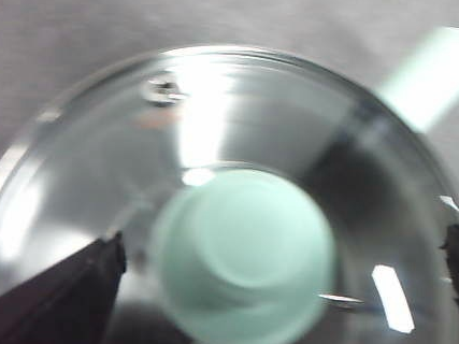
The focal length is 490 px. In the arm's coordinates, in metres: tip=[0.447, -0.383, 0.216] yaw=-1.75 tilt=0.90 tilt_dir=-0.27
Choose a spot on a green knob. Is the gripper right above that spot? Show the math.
Green knob: at (243, 257)
Spot straight below the gripper: (290, 242)
Offset right in the picture ≈ -0.011 m
Offset up in the picture ≈ -0.006 m
Picture right, in the arm's axes = (cos(yaw), sin(yaw)) = (cos(-1.75), sin(-1.75)) = (-0.178, -0.984)
Picture up, in the arm's axes = (-sin(yaw), cos(yaw)) = (0.984, -0.178)
Move = offset right · picture right + offset up · picture up = -0.011 · (-0.178, -0.984) + (-0.006) · (0.984, -0.178) = (-0.004, 0.012) m
Goal = tip + move = (0.447, -0.383) + (-0.004, 0.012) = (0.443, -0.371) m
Length of the move = √((-0.004)² + 0.012²) = 0.013 m
Lined up (within 0.02 m)? 0.013 < 0.02, so yes
